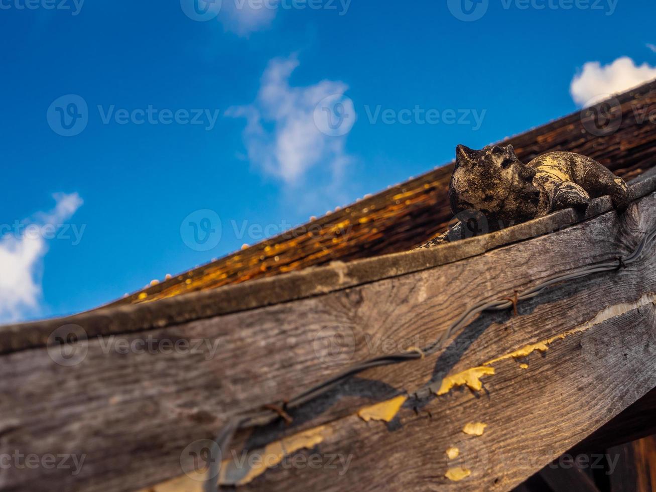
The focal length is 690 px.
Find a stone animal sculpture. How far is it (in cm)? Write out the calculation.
Position in the image: (525, 186)
Edge pixels: (450, 192), (623, 180)
Size in pixels = √((623 - 450)² + (192 - 180)²) = 173 px
Actual size ≈ 26.0 cm
Depth = focal length · actual size / size in pixels = 690 · 26.0 / 173 = 103.7 cm
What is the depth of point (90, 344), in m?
0.602
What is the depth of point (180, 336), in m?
0.632
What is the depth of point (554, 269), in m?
0.845
